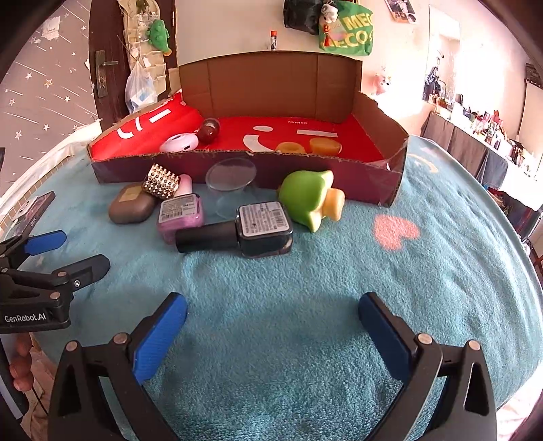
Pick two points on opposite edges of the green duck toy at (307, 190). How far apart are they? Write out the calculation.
Physical size ≈ 3.8 cm
Opposite edges: (297, 171), (322, 217)
Apparent size = sqrt((322 - 297)^2 + (217 - 171)^2) = 52 px
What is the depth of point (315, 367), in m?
0.09
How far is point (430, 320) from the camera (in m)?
0.10
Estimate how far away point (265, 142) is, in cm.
26.1
